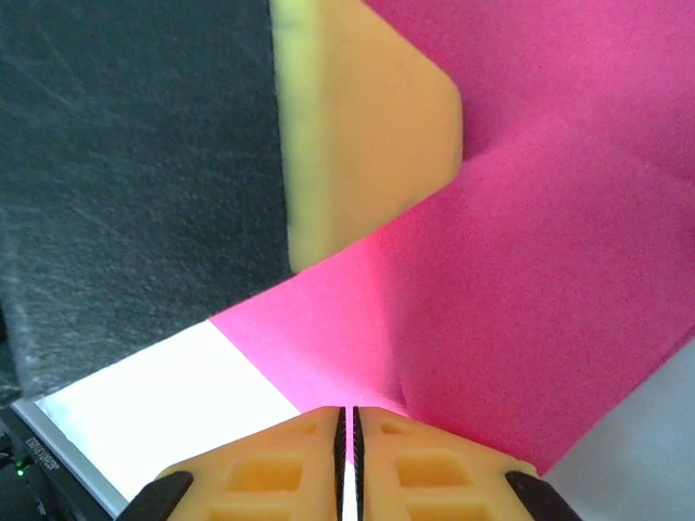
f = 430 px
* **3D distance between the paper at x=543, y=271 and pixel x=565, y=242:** 6 mm.
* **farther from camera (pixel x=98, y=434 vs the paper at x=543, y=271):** Pixel x=98, y=434.
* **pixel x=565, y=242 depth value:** 71 mm.
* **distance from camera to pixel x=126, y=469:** 224 mm.
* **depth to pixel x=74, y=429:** 260 mm.
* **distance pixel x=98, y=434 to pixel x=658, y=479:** 260 mm.
